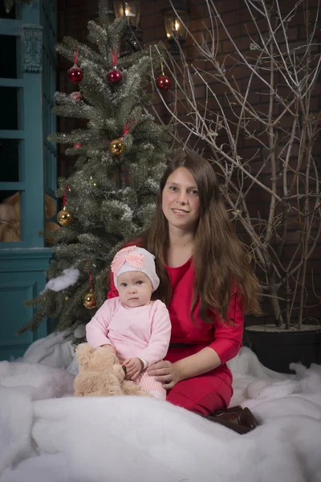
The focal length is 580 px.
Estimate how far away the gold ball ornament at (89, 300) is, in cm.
339.8
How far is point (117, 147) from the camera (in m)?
3.451
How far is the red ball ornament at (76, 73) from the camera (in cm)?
358.6
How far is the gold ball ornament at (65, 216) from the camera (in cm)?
354.5
